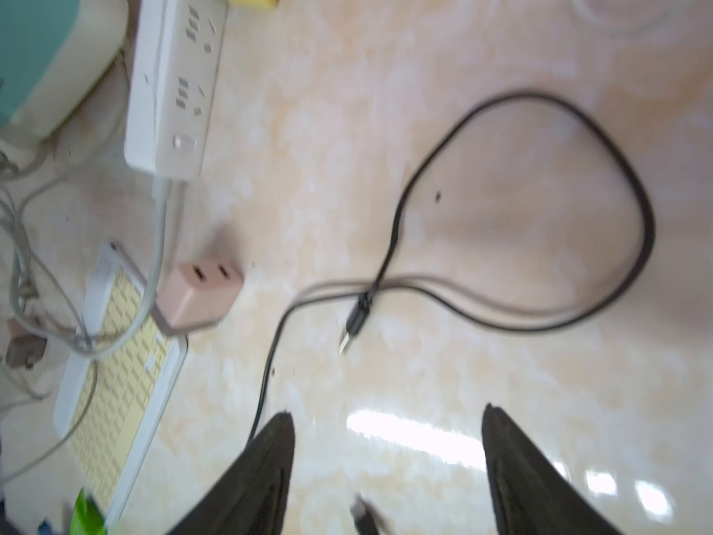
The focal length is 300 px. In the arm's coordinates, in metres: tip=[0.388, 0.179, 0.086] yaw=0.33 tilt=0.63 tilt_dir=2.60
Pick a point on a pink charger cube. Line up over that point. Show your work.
Pink charger cube: at (201, 288)
Spot straight below the gripper: (444, 360)
Gap right in the picture: about -0.151 m
Gap up in the picture: about 0.033 m
Picture right, in the arm's axes = (cos(yaw), sin(yaw)) = (cos(0.33), sin(0.33)) = (0.946, 0.324)
Picture up, in the arm's axes = (-sin(yaw), cos(yaw)) = (-0.324, 0.946)
Move = gap right * picture right + gap up * picture up = -0.151 * (0.946, 0.324) + 0.033 * (-0.324, 0.946) = (-0.154, -0.018) m
Target = tip + move = (0.388, 0.179) + (-0.154, -0.018) = (0.234, 0.161) m
Length of the move = sqrt((-0.154)^2 + (-0.018)^2) = 0.155 m
Lined up to begin with (within 0.02 m)? 0.155 >= 0.02, so no
